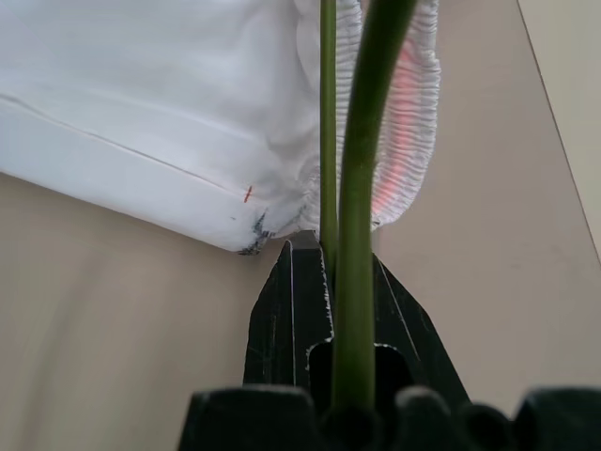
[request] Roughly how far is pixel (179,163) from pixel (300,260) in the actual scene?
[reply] 0.101 metres
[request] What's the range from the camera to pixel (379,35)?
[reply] 0.064 metres
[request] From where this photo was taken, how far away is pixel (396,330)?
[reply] 0.064 metres
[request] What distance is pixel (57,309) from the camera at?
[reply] 0.163 metres
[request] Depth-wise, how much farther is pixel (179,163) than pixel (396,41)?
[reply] 0.091 metres
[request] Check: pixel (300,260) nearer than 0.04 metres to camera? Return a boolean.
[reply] false
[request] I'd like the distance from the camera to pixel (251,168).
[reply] 0.161 metres
